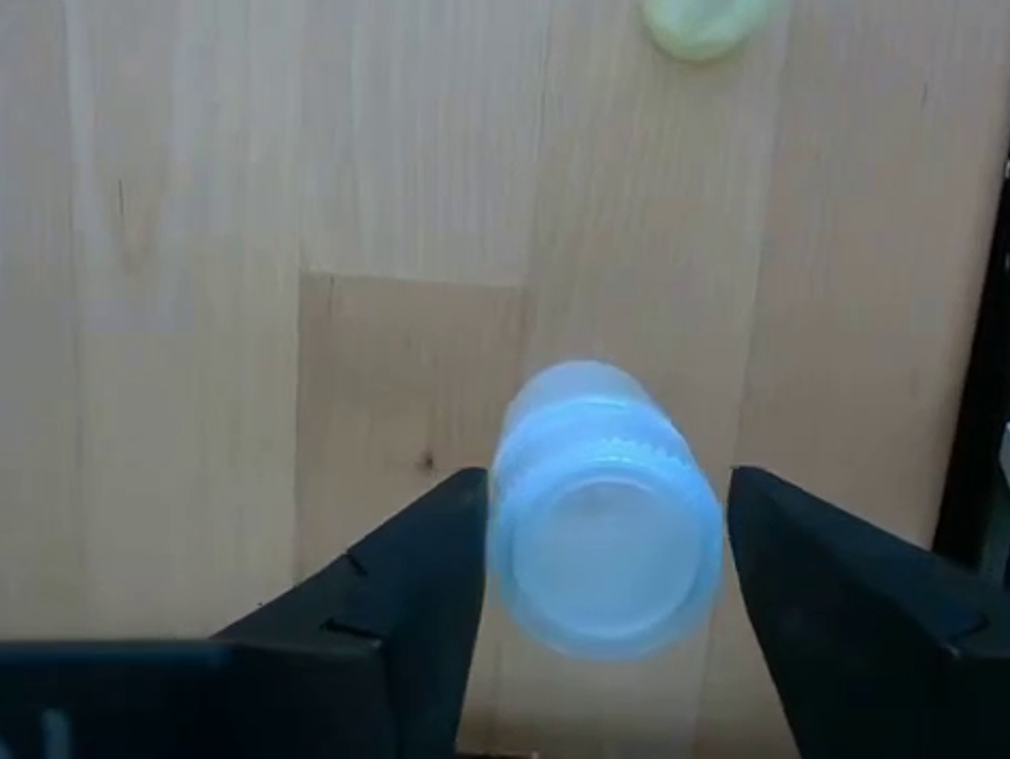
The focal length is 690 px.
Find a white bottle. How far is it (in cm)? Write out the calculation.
Pixel: (608, 517)
Opposite edges: (494, 506), (722, 514)
Size in the image = √((722 − 494)² + (514 − 506)²) = 228 px
Physical size ≈ 3.0 cm
Depth = focal length × physical size ÷ size in the image = 690 × 3.0 ÷ 228 = 9.1 cm
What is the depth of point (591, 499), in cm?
8.9
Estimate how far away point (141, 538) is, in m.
0.154
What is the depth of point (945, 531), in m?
0.155
